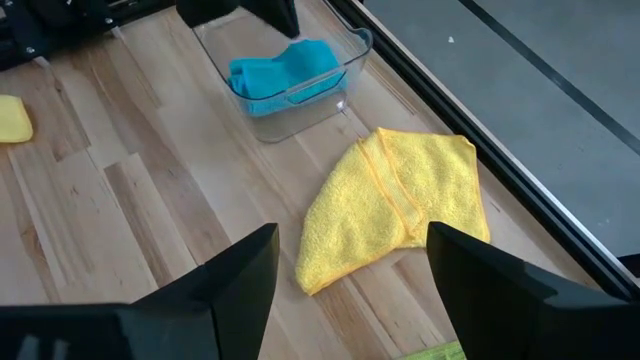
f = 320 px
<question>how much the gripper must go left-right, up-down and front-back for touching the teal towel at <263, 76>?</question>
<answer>Left 92 millimetres / up 37 millimetres / forward 332 millimetres</answer>
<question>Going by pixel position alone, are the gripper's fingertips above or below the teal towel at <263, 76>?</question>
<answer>Below</answer>
